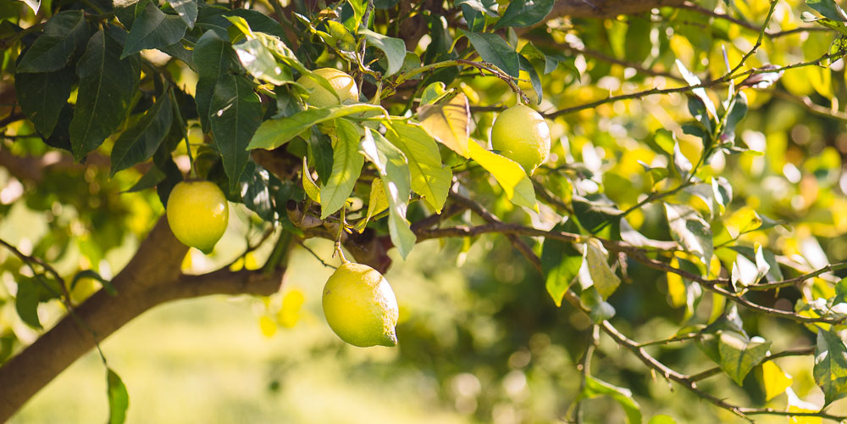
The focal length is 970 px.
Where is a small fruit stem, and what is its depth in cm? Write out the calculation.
Pixel: (184, 132)
Edges: (171, 89), (196, 177)
Apparent size = √((196 − 171)² + (177 − 89)²) = 91 px
Physical size ≈ 10.0 cm
Depth = focal length × physical size ÷ apparent size = 970 × 10.0 ÷ 91 = 106.6 cm
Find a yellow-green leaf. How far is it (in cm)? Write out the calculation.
Pixel: (506, 175)
Edges: (471, 142), (537, 205)
Apparent size = √((537 − 471)² + (205 − 142)²) = 91 px
Physical size ≈ 7.6 cm
Depth = focal length × physical size ÷ apparent size = 970 × 7.6 ÷ 91 = 81.0 cm
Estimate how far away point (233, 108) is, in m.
0.86
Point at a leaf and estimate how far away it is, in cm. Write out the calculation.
Pixel: (301, 124)
Edges: (247, 146), (381, 107)
Apparent size = √((381 − 247)² + (146 − 107)²) = 140 px
Physical size ≈ 11.2 cm
Depth = focal length × physical size ÷ apparent size = 970 × 11.2 ÷ 140 = 77.6 cm
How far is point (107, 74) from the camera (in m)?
0.96
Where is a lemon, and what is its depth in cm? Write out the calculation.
Pixel: (361, 306)
Edges: (338, 267), (384, 345)
Apparent size = √((384 − 338)² + (345 − 267)²) = 91 px
Physical size ≈ 8.2 cm
Depth = focal length × physical size ÷ apparent size = 970 × 8.2 ÷ 91 = 87.4 cm
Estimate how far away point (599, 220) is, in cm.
127.4
